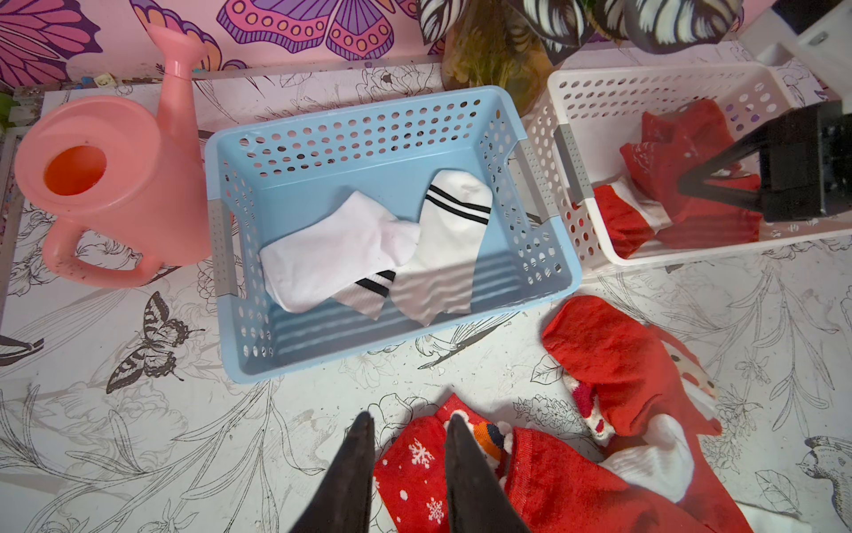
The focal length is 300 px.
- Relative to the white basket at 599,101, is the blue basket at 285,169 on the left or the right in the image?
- Left.
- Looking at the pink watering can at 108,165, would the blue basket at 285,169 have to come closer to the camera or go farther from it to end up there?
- Closer.
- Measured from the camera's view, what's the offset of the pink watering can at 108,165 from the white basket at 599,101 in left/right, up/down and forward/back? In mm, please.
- Left 449 mm / down 120 mm / back 152 mm.
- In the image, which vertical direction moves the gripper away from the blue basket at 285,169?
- Down.
